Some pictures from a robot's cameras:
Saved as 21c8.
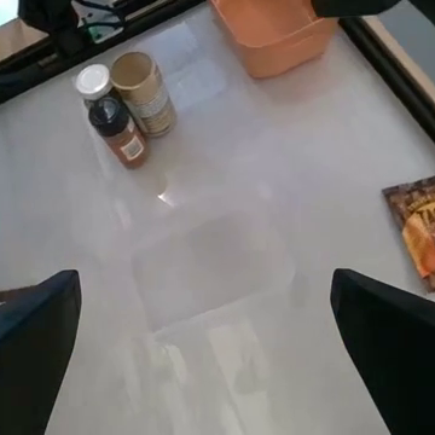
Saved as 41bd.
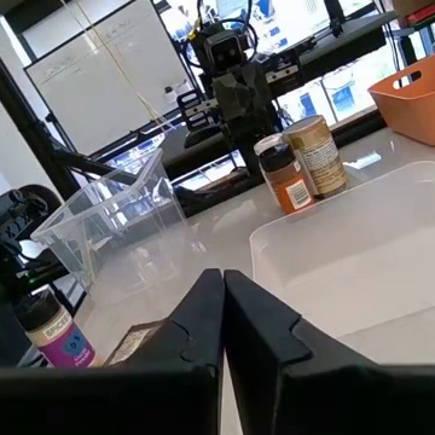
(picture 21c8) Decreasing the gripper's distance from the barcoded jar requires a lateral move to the left.
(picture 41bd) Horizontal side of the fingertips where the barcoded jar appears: right
